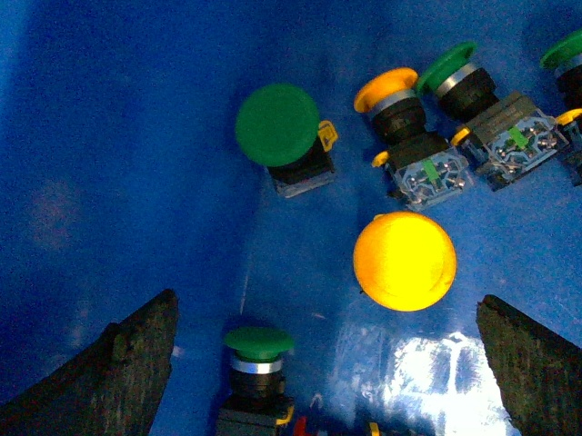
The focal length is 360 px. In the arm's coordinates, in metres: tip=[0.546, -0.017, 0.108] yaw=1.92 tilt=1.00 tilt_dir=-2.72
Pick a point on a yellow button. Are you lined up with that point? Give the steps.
Yellow button: pixel (405, 262)
Where the gripper would land if lowered vertically: (327, 353)
Offset right in the picture ≈ 0.032 m
Offset up in the picture ≈ 0.023 m
Picture right, in the arm's axes = (cos(yaw), sin(yaw)) = (cos(1.92), sin(1.92)) = (-0.342, 0.940)
Picture up, in the arm's axes = (-sin(yaw), cos(yaw)) = (-0.940, -0.342)
Move = offset right × picture right + offset up × picture up = 0.032 × (-0.342, 0.940) + 0.023 × (-0.940, -0.342) = (-0.033, 0.022) m
New position = tip + move = (0.546, -0.017) + (-0.033, 0.022) = (0.513, 0.005) m
Distance to move = √((-0.033)² + 0.022²) = 0.040 m
Lined up (within 0.02 m)? 0.040 ≥ 0.02, so no
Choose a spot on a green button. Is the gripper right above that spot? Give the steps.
Green button: pixel (259, 350)
Where the gripper would land if lowered vertically: (327, 353)
Offset right in the picture ≈ -0.034 m
Offset up in the picture ≈ -0.002 m
Picture right, in the arm's axes = (cos(yaw), sin(yaw)) = (cos(1.92), sin(1.92)) = (-0.342, 0.940)
Picture up, in the arm's axes = (-sin(yaw), cos(yaw)) = (-0.940, -0.342)
Move = offset right × picture right + offset up × picture up = -0.034 × (-0.342, 0.940) + (-0.002) × (-0.940, -0.342) = (0.014, -0.031) m
New position = tip + move = (0.546, -0.017) + (0.014, -0.031) = (0.560, -0.048) m
Distance to move = √(0.014² + (-0.031)²) = 0.034 m
Lined up (within 0.02 m)? 0.034 ≥ 0.02, so no
